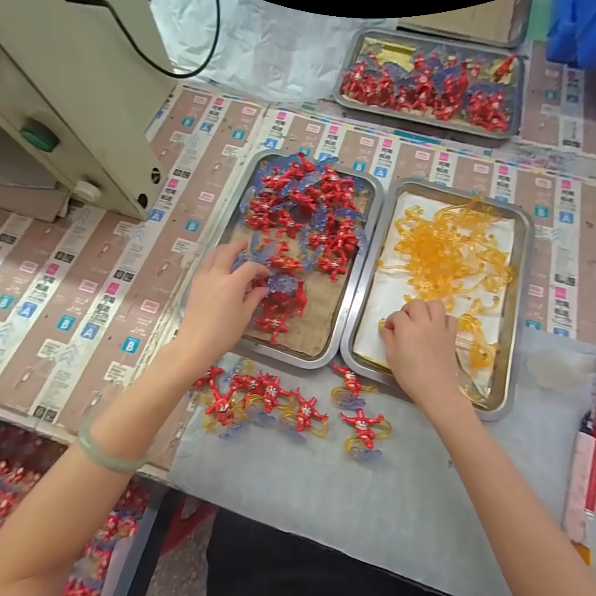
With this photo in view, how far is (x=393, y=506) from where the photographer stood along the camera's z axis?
311 millimetres

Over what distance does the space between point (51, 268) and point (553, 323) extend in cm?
70.3

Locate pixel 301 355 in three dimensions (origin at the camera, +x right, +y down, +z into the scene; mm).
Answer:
(5, 73, 357)

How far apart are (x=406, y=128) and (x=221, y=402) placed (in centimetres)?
53.5

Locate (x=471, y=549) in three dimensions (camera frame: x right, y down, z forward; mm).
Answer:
(188, 273, 303)

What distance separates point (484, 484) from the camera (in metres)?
0.253

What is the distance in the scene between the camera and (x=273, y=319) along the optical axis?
0.360m

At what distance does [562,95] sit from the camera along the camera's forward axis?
1.675 feet

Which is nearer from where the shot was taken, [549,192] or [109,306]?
[109,306]

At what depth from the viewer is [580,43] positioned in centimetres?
43.3

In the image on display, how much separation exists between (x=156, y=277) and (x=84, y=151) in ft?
0.537

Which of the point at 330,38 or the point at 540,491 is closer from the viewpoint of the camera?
the point at 540,491

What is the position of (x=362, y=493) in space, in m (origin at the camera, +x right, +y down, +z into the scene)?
(0.072, 0.219, 0.314)

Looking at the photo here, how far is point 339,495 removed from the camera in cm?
31.3

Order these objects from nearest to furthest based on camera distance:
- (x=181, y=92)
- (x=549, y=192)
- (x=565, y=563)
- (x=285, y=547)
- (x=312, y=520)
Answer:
(x=565, y=563) → (x=312, y=520) → (x=285, y=547) → (x=549, y=192) → (x=181, y=92)

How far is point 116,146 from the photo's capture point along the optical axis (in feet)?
1.129

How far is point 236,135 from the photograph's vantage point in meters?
0.487

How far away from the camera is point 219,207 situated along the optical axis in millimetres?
436

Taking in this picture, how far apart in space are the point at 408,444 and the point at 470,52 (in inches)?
27.00

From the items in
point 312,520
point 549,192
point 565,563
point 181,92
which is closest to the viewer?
point 565,563

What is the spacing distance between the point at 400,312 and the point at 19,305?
50.9 cm

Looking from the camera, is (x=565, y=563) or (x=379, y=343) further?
(x=379, y=343)

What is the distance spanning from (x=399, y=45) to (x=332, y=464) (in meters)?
0.716
